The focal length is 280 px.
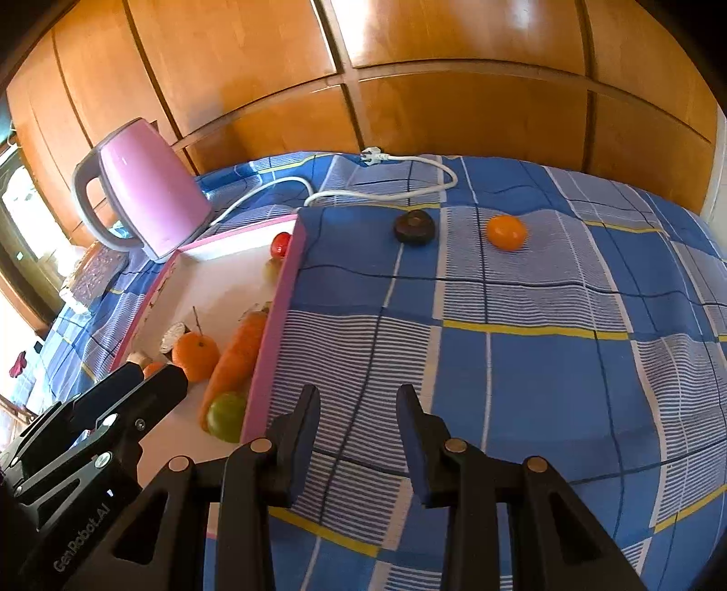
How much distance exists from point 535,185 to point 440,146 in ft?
0.55

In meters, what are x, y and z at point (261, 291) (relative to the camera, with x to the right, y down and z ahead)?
(-0.091, -0.025, 0.254)

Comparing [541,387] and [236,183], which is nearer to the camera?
[541,387]

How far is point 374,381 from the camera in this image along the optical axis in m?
0.18

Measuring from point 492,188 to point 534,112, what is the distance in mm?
178

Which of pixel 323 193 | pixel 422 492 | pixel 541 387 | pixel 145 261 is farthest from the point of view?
pixel 145 261

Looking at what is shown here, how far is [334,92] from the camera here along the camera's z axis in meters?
0.33

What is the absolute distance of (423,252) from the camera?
24.5 centimetres

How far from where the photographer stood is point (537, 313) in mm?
179

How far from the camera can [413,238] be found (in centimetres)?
24.6

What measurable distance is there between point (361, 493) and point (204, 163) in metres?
0.63

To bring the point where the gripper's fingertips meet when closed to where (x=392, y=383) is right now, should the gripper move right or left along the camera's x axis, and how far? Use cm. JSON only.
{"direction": "right", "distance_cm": 2.1}

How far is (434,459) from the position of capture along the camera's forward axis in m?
0.07

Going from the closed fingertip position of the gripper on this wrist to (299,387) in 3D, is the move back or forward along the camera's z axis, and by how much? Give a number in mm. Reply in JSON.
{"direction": "forward", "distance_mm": 54}

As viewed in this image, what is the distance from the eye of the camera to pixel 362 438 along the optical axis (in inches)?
6.01

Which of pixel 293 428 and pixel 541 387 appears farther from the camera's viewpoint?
pixel 541 387

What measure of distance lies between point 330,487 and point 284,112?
0.51 metres

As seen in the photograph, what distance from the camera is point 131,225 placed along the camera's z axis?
1.006ft

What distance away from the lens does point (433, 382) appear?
0.550ft

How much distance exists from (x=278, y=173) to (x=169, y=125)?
305 mm

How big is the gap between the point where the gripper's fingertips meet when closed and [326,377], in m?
0.06

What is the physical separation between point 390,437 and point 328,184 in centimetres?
33.4

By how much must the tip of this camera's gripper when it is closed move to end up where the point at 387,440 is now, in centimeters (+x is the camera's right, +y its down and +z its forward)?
(1.6, 3.4, 2.0)

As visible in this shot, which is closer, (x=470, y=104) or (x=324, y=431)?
(x=324, y=431)

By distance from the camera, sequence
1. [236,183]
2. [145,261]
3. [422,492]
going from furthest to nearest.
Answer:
[236,183] → [145,261] → [422,492]

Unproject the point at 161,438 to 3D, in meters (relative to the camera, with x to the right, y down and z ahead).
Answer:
(-0.160, 0.099, 0.171)

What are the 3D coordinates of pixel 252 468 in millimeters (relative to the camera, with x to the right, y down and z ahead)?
(-29, 41, 64)
